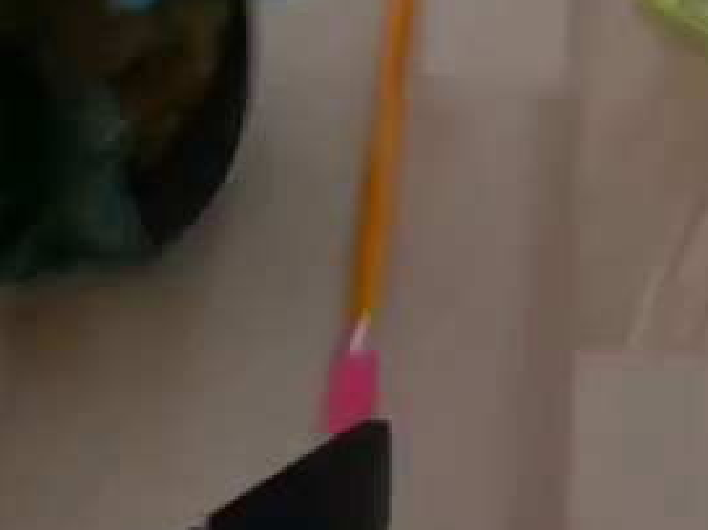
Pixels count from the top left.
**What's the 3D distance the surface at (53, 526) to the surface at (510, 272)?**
12.8 cm

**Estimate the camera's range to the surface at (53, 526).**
20.8 cm

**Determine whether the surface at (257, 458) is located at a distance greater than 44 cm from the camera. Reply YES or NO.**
NO

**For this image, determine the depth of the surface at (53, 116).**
15.1 cm

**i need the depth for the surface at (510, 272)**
22.6 cm

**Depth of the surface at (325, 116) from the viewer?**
24.8 cm

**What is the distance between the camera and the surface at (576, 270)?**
22.6 cm

